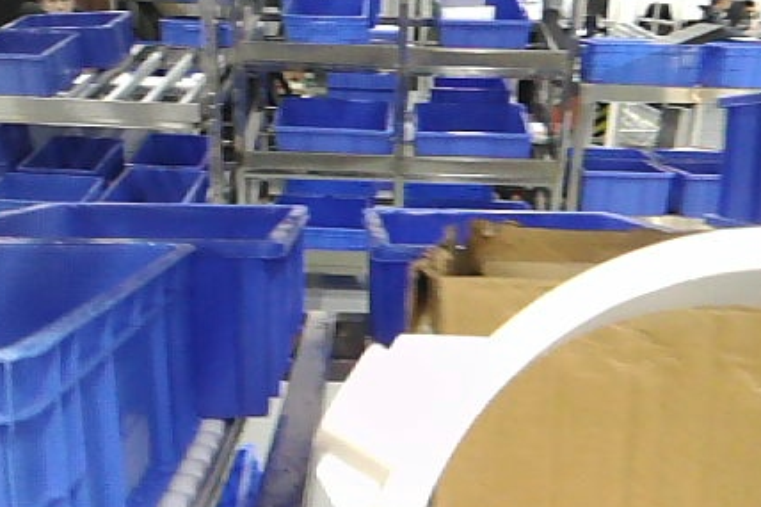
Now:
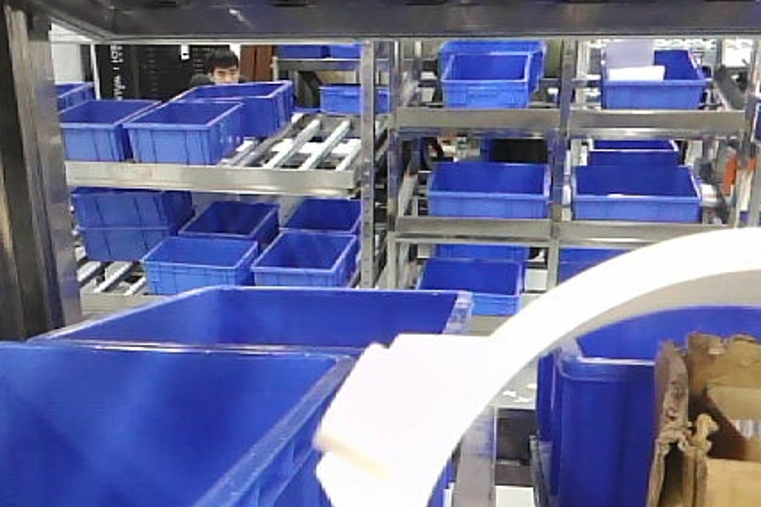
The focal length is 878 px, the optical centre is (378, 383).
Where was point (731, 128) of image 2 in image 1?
[556, 68]
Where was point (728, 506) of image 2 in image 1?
[457, 309]
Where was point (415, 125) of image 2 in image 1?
[259, 59]
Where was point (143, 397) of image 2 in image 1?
[3, 285]
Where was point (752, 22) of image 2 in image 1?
out of view
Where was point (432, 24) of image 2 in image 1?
out of view
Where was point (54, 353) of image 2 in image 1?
out of view
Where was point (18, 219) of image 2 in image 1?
out of view
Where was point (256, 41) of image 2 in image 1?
out of view
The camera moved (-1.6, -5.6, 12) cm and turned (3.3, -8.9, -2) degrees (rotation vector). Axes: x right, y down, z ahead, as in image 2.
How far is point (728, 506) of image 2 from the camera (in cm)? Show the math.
Match in image 1: (457, 309)
Lens distortion: small
Corrected for the turn = (457, 309) rotated by (-3.3, 8.9, 2) degrees = (599, 364)
Disparity in y = 364 − 506 = -142 px
Pixels from centre = 364 − 383 = -19 px
Depth = (focal length × move down − pixels from centre × move ahead) / disparity = (878 × (-5.6) − (-19) × 12) / (-142) = (-4916.8 − (-228)) / (-142) = -4688.8 / (-142) = 33.0 cm
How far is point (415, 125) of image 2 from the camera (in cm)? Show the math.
Match in image 1: (259, 59)
Lens distortion: small
Corrected for the turn = (259, 59) rotated by (-3.3, 8.9, 2) degrees = (407, 116)
Disparity in y = 116 − 125 = -9 px, too small to triangulate
Estimated depth ≈ 239.8 cm
